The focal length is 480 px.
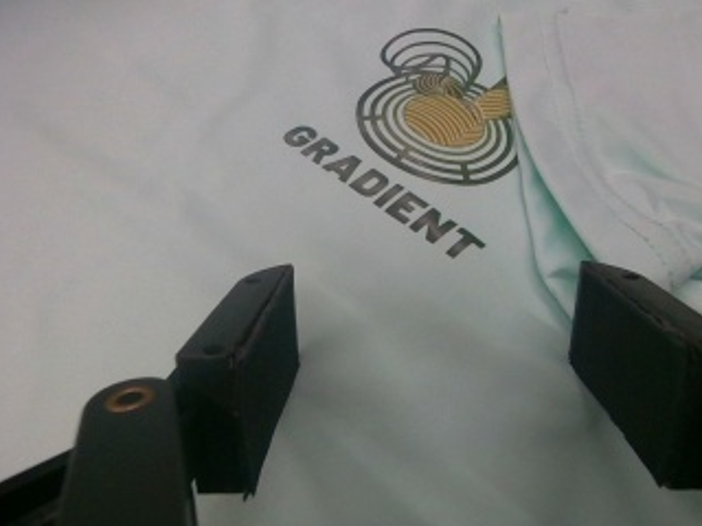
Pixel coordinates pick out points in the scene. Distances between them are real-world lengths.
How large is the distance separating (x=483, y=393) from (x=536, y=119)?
7.5cm

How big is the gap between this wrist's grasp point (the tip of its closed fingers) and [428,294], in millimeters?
2

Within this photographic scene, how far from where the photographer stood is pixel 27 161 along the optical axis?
14.7 centimetres

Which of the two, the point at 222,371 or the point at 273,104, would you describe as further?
the point at 273,104

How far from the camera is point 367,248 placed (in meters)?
0.121

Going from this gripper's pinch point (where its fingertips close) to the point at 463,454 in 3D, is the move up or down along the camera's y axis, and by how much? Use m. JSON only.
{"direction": "down", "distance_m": 0.030}

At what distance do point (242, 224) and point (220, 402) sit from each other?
72 mm

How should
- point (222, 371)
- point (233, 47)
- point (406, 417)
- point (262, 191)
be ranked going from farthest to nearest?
point (233, 47) > point (262, 191) > point (406, 417) > point (222, 371)

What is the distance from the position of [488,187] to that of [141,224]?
0.094 metres

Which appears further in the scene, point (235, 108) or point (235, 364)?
point (235, 108)

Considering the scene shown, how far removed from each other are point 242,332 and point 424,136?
9.2cm

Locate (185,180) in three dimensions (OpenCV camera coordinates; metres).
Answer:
(-0.046, -0.023, 0.138)

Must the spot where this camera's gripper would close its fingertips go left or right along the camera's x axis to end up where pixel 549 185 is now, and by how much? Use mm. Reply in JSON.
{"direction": "right", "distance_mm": 28}

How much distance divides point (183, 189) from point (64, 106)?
5.8cm

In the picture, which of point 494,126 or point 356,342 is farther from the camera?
point 494,126

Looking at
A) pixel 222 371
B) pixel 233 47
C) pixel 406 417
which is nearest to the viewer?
pixel 222 371

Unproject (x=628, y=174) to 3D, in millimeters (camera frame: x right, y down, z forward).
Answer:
(66, -21, 107)

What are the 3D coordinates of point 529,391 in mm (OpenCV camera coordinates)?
(37, 26, 94)

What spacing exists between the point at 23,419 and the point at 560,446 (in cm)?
10.6

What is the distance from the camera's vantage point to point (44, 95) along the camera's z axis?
16.2cm

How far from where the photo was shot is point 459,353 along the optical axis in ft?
0.344

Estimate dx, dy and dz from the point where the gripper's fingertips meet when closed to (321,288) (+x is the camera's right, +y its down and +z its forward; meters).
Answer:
(-0.025, -0.002, 0.005)

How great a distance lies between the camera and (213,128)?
0.147 metres

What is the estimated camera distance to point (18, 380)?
11.2 centimetres

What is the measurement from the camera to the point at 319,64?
0.159 m

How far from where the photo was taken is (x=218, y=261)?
12.3cm

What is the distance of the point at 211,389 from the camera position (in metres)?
0.063
